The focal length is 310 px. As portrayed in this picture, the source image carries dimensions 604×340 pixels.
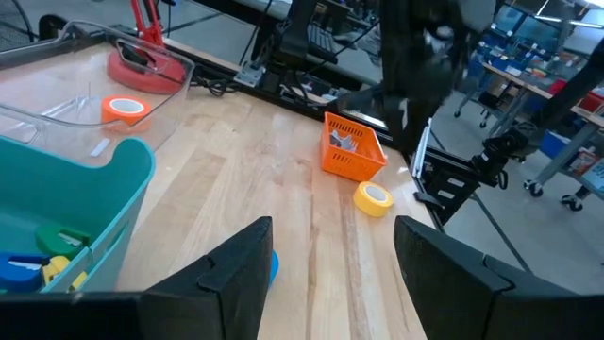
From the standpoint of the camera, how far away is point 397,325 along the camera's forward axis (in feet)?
1.07

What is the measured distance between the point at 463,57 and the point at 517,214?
308.3 centimetres

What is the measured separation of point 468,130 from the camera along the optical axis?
4.11 meters

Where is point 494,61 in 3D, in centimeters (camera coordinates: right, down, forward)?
(250.7, -145.9, 398.2)

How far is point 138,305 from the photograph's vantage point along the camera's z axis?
0.116ft

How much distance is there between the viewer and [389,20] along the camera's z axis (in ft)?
1.18

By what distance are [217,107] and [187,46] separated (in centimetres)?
30.6

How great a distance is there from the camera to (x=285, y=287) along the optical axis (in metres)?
0.32

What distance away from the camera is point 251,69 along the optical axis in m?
0.76

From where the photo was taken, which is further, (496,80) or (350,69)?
(496,80)

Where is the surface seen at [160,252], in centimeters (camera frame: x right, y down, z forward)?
(-13.9, 7.7, 29.5)

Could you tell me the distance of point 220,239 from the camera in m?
0.34

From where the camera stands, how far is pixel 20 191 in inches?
10.06

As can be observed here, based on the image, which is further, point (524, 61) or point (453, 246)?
point (524, 61)

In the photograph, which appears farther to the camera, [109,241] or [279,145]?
[279,145]

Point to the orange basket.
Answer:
(354,152)

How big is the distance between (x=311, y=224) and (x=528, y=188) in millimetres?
3924

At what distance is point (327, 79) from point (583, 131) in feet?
11.71
